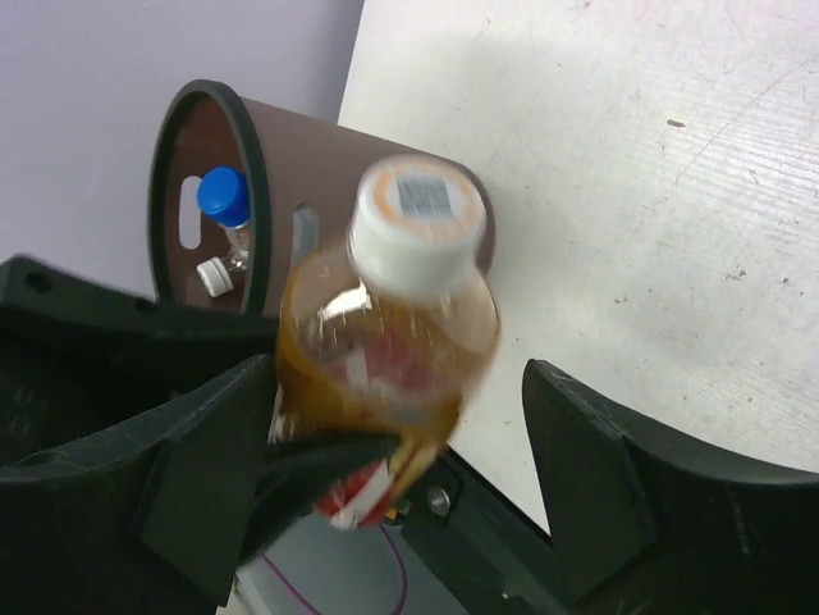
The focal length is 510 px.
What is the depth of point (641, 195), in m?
0.37
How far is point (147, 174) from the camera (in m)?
0.56
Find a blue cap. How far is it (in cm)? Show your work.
Position in the image: (223, 199)
Endpoints: (223, 167), (223, 224)
Apparent size = 224 - 167 = 57 px
Real size ≈ 3.3 cm
Depth = focal length × real size / apparent size = 510 × 3.3 / 57 = 29.5 cm
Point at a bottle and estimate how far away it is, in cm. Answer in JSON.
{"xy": [390, 326], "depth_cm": 14.1}
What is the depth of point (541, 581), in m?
0.45
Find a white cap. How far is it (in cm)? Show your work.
Position in the image: (214, 276)
Endpoints: (206, 260), (223, 293)
Apparent size = √((223 - 206)² + (293 - 260)²) = 37 px
Real size ≈ 3.1 cm
Depth = focal length × real size / apparent size = 510 × 3.1 / 37 = 42.7 cm
